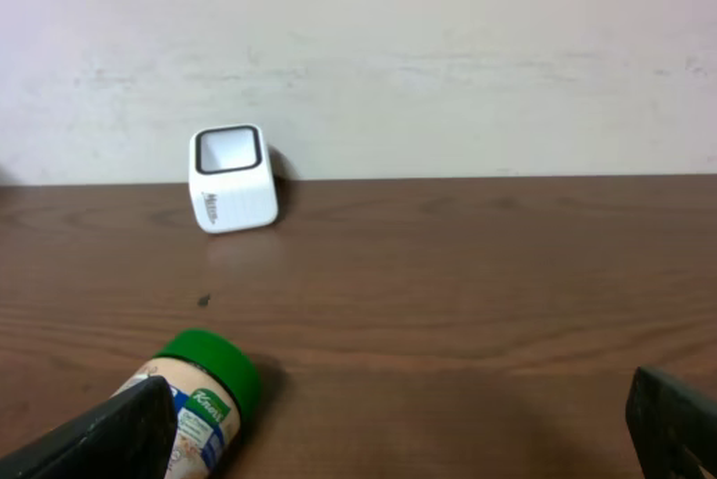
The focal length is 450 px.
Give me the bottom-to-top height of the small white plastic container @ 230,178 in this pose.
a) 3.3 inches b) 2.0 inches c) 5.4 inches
a
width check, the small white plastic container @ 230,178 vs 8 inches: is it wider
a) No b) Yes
a
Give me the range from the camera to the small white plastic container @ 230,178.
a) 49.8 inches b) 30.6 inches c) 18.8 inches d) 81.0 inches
c
